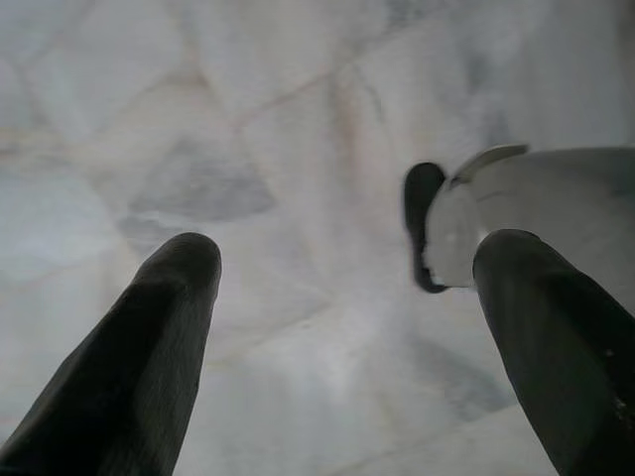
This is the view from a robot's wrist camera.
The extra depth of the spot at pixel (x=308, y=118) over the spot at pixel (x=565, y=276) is 52 cm.
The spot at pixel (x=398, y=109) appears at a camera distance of 59 cm.
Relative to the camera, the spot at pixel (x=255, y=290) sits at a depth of 64 cm.
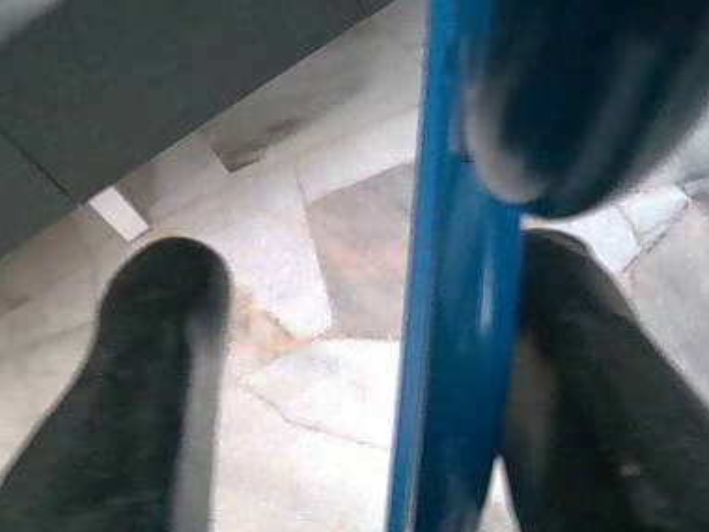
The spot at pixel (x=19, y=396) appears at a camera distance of 94 cm.
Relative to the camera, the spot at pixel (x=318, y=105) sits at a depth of 102 cm.
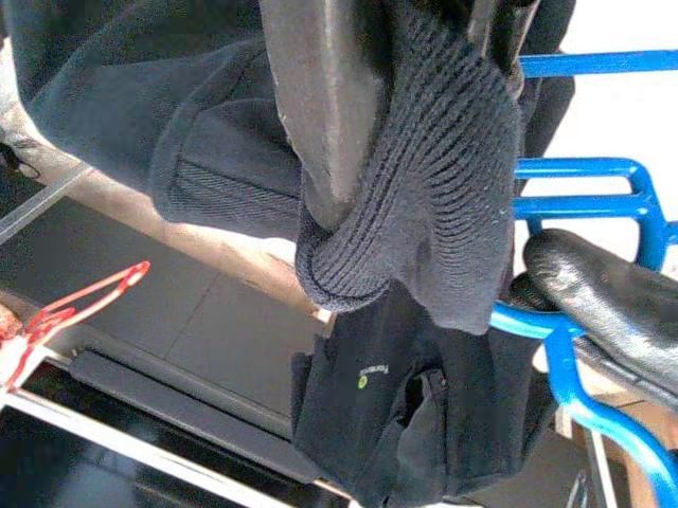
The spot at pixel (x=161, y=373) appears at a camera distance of 99 cm.
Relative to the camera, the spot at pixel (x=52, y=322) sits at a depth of 64 cm.
